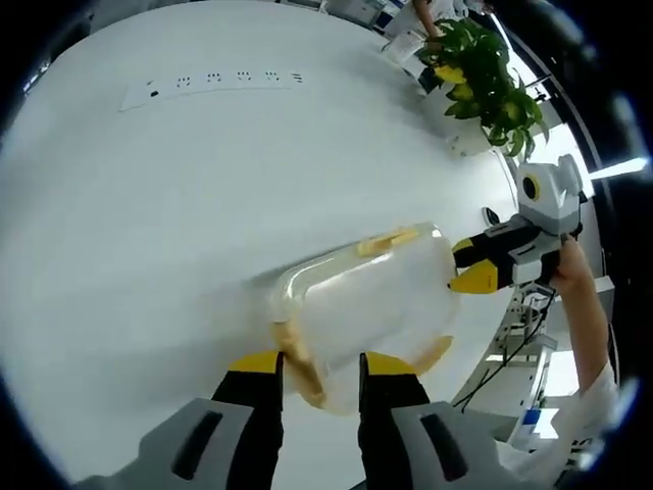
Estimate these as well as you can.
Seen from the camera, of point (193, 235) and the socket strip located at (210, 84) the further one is the socket strip located at (210, 84).
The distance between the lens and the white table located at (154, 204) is 14.5 centimetres.
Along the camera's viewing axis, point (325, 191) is 22.8 centimetres out.
